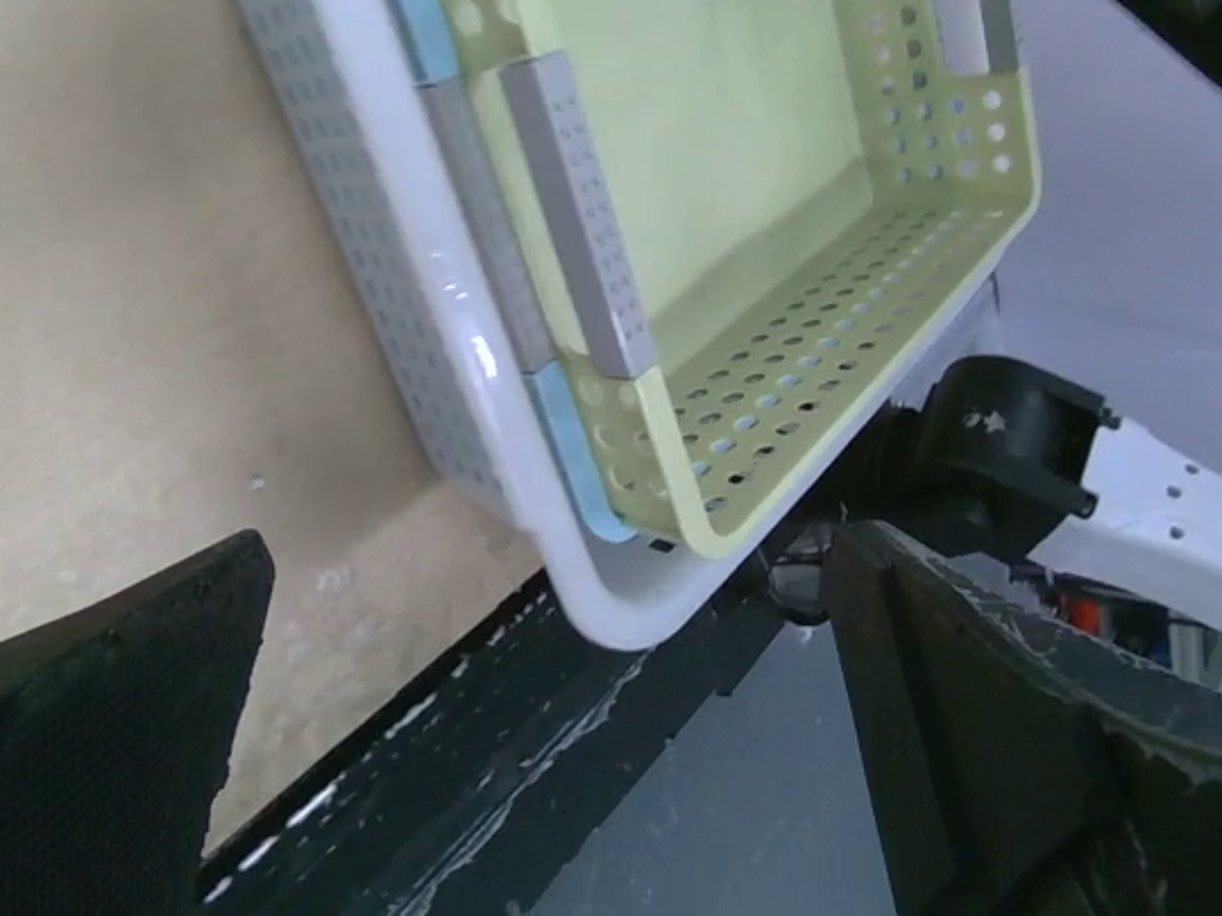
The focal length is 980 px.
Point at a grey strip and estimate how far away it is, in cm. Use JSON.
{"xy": [542, 98], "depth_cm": 22.1}
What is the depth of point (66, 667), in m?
0.090
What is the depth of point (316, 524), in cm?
32.2
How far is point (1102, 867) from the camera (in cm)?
7.2
